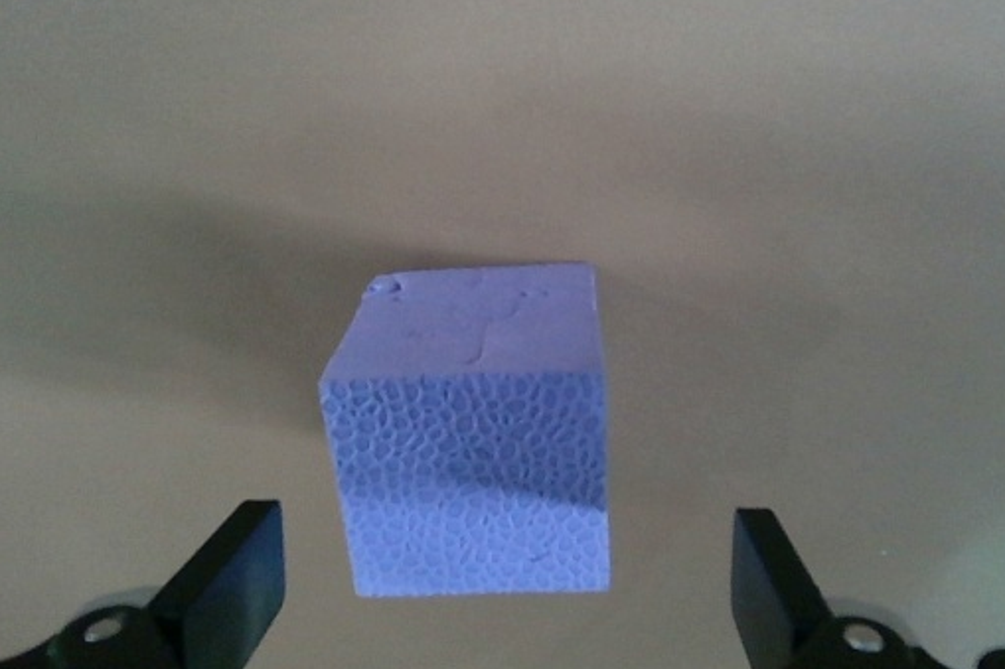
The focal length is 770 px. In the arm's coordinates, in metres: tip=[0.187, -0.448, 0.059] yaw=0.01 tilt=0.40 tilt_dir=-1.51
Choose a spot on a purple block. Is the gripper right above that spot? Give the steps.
Purple block: at (476, 437)
Where the gripper would land: (509, 544)
Error right in the picture: about -0.005 m
Error up in the picture: about 0.030 m
Picture right, in the arm's axes = (cos(yaw), sin(yaw)) = (cos(0.01), sin(0.01)) = (1.000, 0.010)
Picture up, in the arm's axes = (-sin(yaw), cos(yaw)) = (-0.010, 1.000)
Move = error right * picture right + error up * picture up = -0.005 * (1.000, 0.010) + 0.030 * (-0.010, 1.000) = (-0.005, 0.030) m
Target = tip + move = (0.187, -0.448) + (-0.005, 0.030) = (0.182, -0.418) m
Length of the move = sqrt((-0.005)^2 + 0.030^2) = 0.030 m
Lined up (within 0.02 m)? 0.030 >= 0.02, so no
